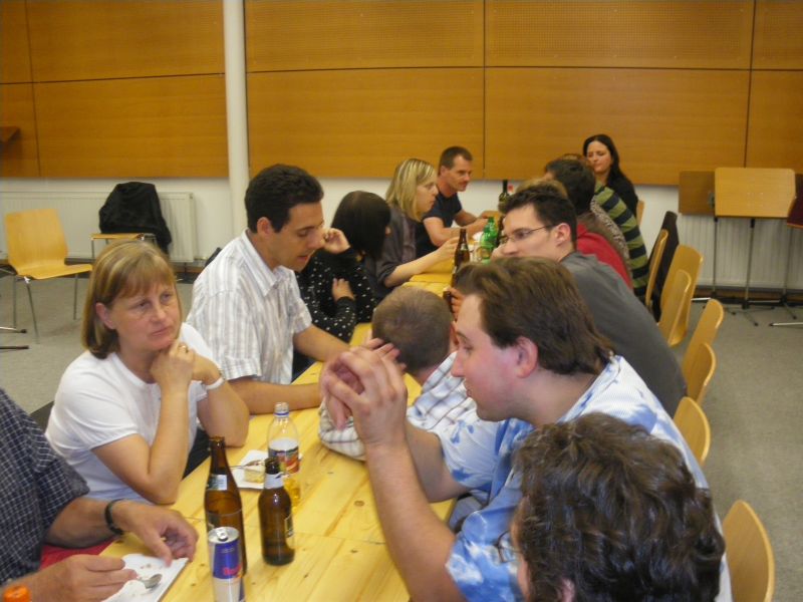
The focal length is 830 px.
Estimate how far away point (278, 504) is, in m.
1.505
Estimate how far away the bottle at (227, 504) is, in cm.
149.1
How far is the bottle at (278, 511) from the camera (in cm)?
153.5
